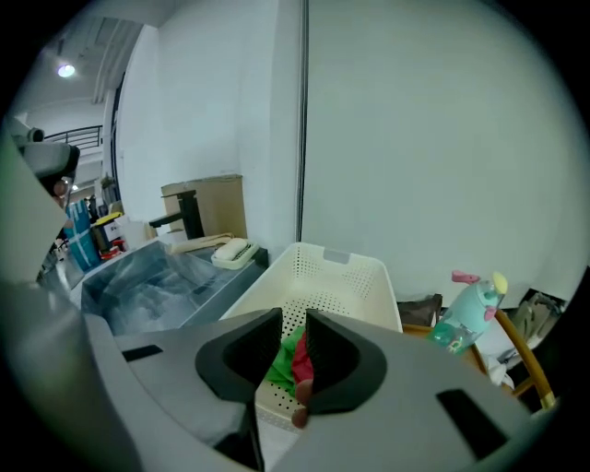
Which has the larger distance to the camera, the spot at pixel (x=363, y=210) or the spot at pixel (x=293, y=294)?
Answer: The spot at pixel (x=363, y=210).
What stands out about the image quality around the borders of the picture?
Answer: Dark rounded corners and fisheye distortion
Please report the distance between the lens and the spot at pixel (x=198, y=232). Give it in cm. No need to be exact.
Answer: 41 centimeters.
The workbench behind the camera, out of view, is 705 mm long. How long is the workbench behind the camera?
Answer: 705 mm
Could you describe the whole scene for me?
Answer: A gripper with dark jaws reaches toward a pale perforated plastic basket holding something green and red. To the left is a grey sink-like basin with a black faucet and a cardboard box behind it, and to the right are a greenish bottle and a curved wooden piece that looks like part of a chair. Plain pale walls fill the background, with a cluttered area and a railing farther off on the left.
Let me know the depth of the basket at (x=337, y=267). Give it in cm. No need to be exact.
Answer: 38 centimeters.
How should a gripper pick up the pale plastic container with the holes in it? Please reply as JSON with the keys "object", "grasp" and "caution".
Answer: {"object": "pale perforated plastic basket", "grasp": "close the jaws over the rim and lift slowly", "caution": "keep it level so the cloth-like items inside don't fall out"}
